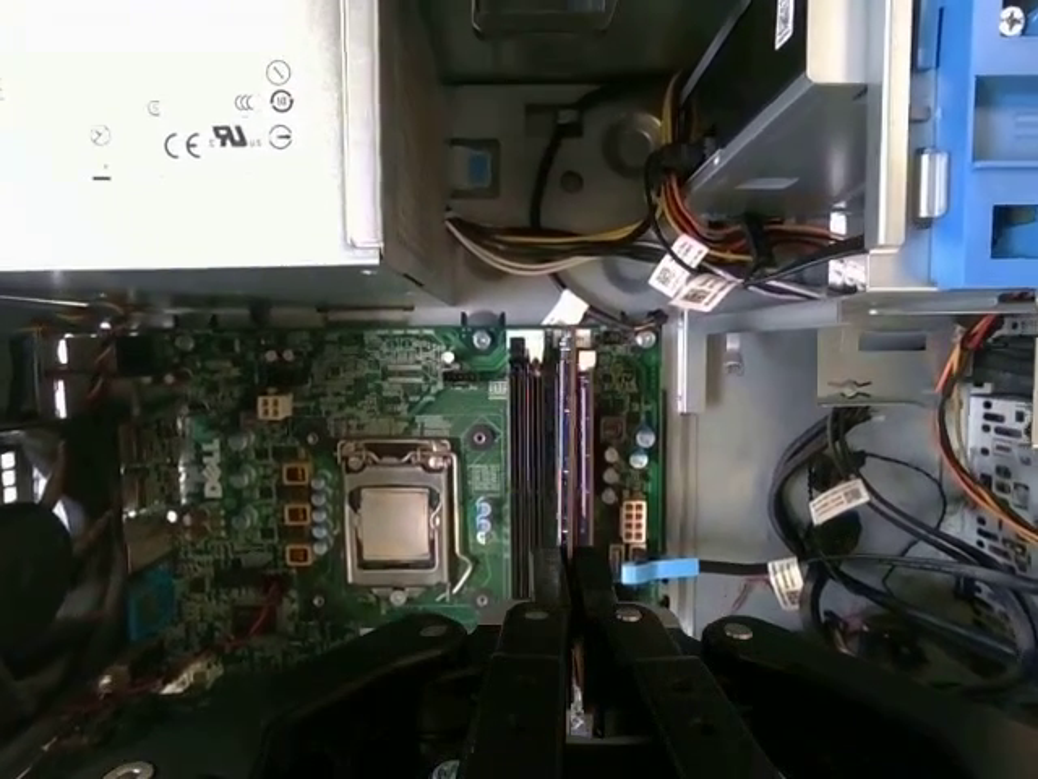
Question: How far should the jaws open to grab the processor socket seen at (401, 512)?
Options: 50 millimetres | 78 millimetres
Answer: 50 millimetres

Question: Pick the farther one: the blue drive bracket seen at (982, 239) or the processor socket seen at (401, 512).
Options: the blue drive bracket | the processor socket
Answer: the processor socket

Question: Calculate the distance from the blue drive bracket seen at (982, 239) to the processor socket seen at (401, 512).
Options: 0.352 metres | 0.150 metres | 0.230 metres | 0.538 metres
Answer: 0.230 metres

